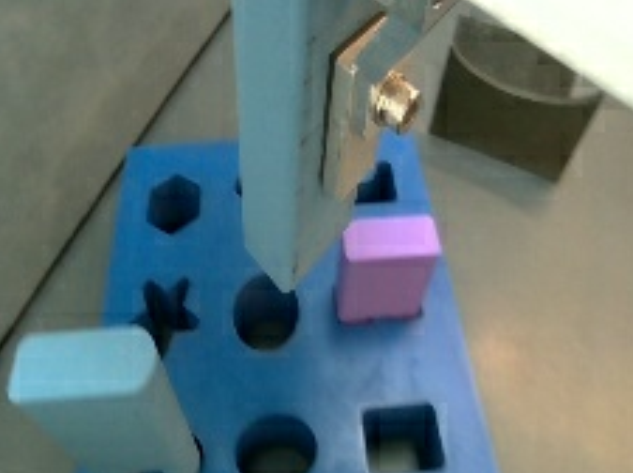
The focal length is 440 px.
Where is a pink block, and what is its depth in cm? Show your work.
Location: (386, 263)
Edge pixels: (341, 268), (431, 268)
Apparent size = 431 - 341 = 90 px
Actual size ~ 5.1 cm
Depth = focal length * actual size / apparent size = 440 * 5.1 / 90 = 24.9 cm
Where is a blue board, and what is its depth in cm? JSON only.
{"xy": [355, 392], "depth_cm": 25.6}
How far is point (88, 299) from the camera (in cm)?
34.4
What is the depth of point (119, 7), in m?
0.417
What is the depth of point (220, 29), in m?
0.504
